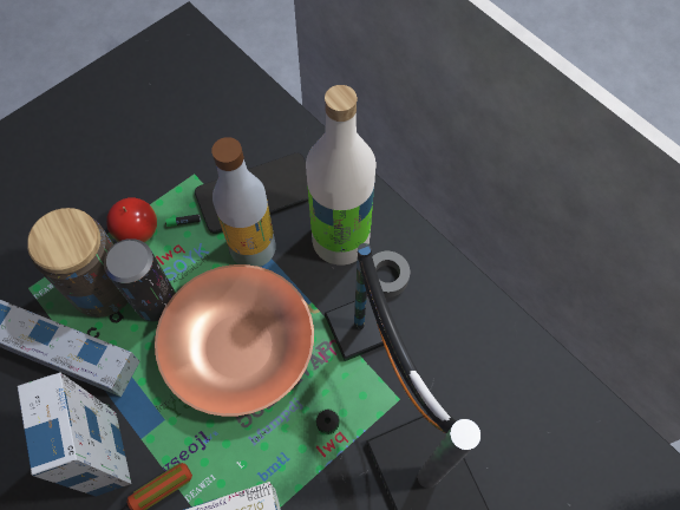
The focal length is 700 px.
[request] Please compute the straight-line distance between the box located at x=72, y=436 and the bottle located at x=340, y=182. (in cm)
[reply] The distance separating the box located at x=72, y=436 and the bottle located at x=340, y=182 is roughly 35.4 centimeters.
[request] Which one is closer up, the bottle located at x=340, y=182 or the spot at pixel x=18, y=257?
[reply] Comparing the bottle located at x=340, y=182 and the spot at pixel x=18, y=257, the smaller distance from the camera belongs to the bottle located at x=340, y=182.
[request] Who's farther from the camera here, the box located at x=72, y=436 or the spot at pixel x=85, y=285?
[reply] Given the box located at x=72, y=436 and the spot at pixel x=85, y=285, the farther one from the lens is the spot at pixel x=85, y=285.
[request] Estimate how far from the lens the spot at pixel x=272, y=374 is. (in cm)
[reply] Measured from the camera, the spot at pixel x=272, y=374 is 84.4 centimeters away.
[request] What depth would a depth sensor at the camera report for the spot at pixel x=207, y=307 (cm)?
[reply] The distance from the camera to the spot at pixel x=207, y=307 is 87.6 centimeters.
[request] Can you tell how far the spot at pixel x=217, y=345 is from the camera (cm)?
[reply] The distance from the camera to the spot at pixel x=217, y=345 is 86.3 centimeters.
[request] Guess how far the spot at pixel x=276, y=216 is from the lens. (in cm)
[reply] Along the camera's viewing axis, the spot at pixel x=276, y=216 is 94.2 centimeters out.
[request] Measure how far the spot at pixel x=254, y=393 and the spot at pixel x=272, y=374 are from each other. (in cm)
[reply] distance from the spot at pixel x=254, y=393 to the spot at pixel x=272, y=374 is roughly 3.1 centimeters
